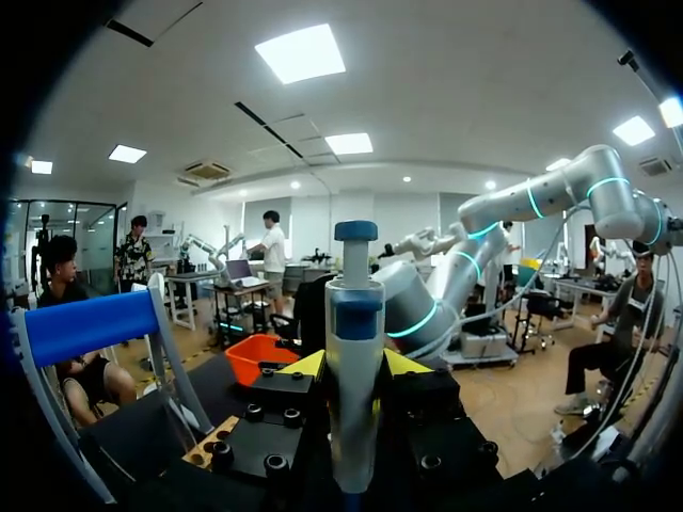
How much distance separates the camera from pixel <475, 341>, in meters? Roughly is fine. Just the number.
1.8
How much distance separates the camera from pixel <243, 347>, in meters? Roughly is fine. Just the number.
0.5
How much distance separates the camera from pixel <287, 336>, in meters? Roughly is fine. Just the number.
1.8
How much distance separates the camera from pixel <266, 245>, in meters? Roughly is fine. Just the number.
2.8
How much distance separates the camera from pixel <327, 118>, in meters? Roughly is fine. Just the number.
2.2
